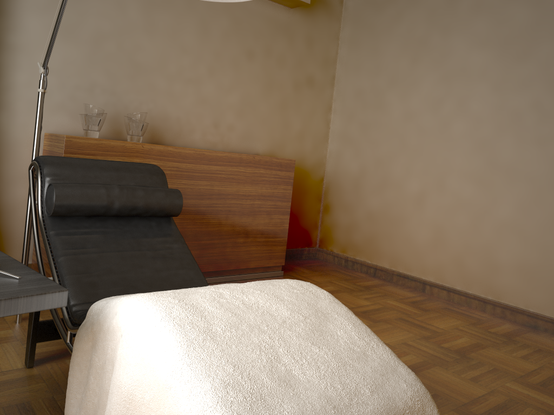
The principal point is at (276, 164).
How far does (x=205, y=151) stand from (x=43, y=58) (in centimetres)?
112

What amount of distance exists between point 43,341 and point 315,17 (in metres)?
3.36

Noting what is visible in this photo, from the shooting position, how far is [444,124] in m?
3.58

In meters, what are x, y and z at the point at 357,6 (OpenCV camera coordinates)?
(0.73, -1.43, 4.32)

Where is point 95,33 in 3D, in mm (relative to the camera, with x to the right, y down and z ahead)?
(-1157, -838, 3045)

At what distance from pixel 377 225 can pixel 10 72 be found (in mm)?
2865

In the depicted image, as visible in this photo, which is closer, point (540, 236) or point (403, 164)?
point (540, 236)

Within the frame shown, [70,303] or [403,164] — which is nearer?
[70,303]

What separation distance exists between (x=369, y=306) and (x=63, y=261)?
2.02 m

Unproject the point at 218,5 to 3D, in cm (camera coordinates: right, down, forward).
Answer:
(-44, -120, 360)

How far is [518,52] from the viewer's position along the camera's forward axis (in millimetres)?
3197

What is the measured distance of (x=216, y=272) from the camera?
328cm

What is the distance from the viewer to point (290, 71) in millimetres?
4105

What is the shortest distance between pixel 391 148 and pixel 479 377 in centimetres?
208

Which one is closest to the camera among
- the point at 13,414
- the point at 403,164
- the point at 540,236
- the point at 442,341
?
the point at 13,414

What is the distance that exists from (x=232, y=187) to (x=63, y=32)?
144cm

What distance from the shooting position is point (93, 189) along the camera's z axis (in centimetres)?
193

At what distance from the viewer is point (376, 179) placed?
13.2 ft

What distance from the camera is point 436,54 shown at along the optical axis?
3.67m

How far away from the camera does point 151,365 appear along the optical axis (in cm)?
104

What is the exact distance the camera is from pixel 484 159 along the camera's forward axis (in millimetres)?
3323

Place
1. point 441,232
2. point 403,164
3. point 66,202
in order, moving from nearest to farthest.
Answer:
1. point 66,202
2. point 441,232
3. point 403,164

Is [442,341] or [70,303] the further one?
[442,341]
